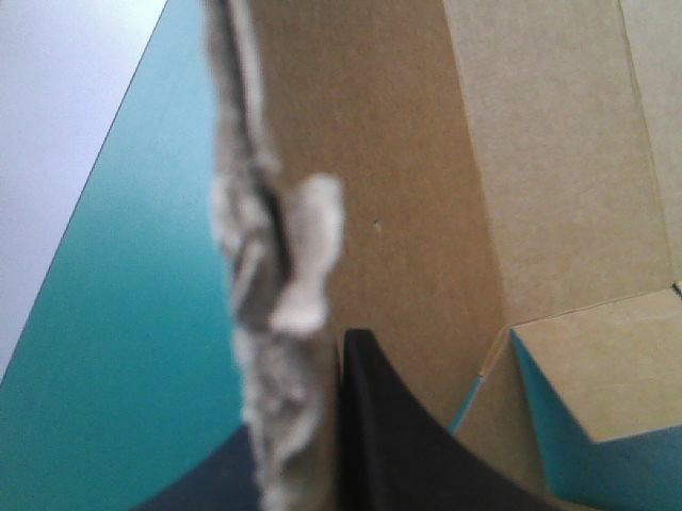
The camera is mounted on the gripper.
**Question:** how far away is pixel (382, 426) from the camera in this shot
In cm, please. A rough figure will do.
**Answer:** 8

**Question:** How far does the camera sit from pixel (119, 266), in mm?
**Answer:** 467

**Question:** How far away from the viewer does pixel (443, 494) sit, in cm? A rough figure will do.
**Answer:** 6

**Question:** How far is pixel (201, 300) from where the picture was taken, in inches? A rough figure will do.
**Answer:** 17

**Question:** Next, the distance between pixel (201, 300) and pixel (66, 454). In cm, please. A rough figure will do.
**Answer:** 18

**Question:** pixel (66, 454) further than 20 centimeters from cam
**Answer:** Yes.

